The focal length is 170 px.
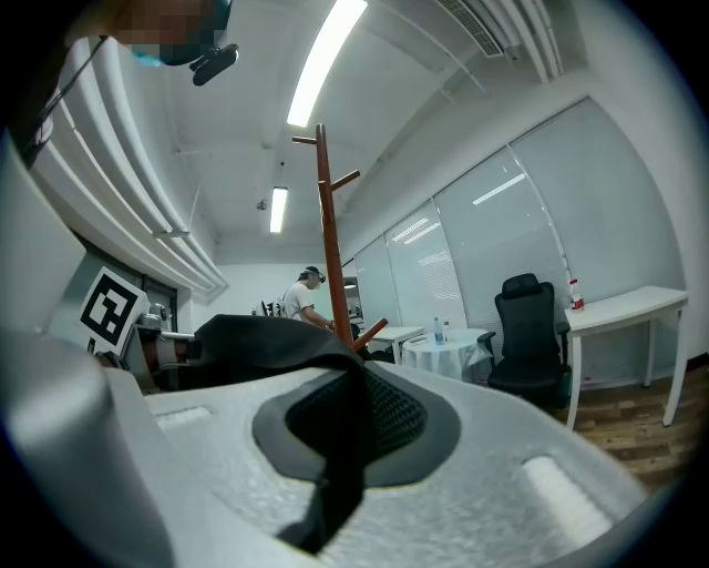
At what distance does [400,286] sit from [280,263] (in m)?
2.935

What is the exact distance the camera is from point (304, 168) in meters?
2.345

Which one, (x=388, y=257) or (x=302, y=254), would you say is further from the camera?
(x=302, y=254)

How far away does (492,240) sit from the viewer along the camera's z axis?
1.419 metres

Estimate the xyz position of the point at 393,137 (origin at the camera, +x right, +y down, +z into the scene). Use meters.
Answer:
(0.540, -2.107, 1.994)

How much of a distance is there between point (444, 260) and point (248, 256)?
13.220 ft

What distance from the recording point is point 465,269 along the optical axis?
5.566 feet

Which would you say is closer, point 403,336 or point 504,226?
point 504,226

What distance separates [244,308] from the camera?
3287 mm

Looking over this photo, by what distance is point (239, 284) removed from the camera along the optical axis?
335.8 cm

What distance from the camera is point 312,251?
173.83 inches

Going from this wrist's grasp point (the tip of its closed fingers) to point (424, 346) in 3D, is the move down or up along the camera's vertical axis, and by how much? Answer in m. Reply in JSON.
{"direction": "down", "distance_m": 0.511}

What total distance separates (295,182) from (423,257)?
98.00 inches

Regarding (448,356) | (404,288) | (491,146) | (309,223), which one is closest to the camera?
(448,356)

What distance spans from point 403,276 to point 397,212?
105.9cm

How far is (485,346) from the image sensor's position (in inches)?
41.17

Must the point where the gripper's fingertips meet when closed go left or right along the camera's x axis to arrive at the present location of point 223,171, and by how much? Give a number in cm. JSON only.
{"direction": "left", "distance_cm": 200.7}

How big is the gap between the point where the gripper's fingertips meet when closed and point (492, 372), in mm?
1484

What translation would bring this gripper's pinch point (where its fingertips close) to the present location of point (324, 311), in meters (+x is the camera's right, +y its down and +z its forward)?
(-0.832, 0.734, 4.051)

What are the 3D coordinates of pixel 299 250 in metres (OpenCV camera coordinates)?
(-1.511, -0.790, 4.234)

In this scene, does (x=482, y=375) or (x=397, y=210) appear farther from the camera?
(x=397, y=210)

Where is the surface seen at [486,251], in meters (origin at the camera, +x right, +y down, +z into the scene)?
(1.354, -0.302, 1.480)

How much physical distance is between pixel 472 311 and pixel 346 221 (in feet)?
11.181

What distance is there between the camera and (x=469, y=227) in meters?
1.632

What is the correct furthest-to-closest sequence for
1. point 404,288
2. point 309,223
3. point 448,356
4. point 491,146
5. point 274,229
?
point 309,223, point 274,229, point 404,288, point 491,146, point 448,356

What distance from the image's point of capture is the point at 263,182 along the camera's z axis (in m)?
2.279

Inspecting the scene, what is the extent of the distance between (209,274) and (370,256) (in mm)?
3001
